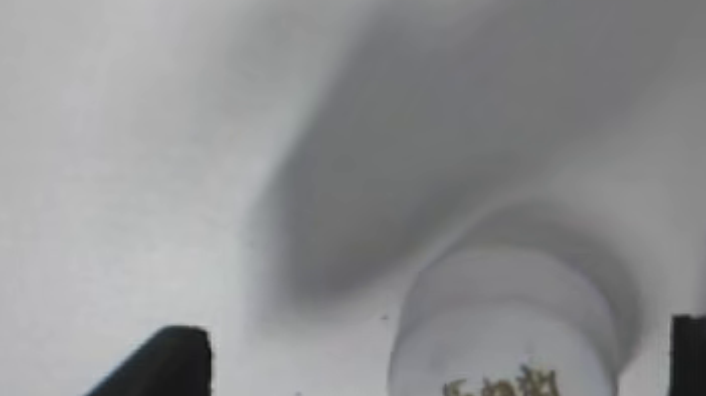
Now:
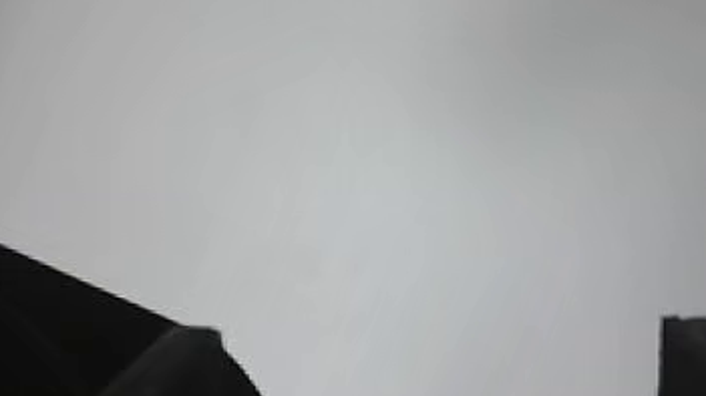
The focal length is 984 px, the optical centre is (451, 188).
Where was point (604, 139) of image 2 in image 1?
out of view
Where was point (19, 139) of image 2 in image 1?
out of view
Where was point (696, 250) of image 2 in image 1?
out of view
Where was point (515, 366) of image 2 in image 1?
out of view
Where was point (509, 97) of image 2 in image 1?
out of view
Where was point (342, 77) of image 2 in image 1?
out of view
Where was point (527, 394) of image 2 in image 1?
out of view
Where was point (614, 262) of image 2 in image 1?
out of view
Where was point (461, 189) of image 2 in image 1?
out of view
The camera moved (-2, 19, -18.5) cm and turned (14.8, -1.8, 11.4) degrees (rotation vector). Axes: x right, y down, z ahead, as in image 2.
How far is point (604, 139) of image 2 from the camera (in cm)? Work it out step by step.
Same point in image 1: out of view, so can't triangulate
Depth by eye ~ 30.6 cm
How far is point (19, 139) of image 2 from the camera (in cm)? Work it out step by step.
Same point in image 1: out of view, so can't triangulate
Depth by eye ~ 33.0 cm
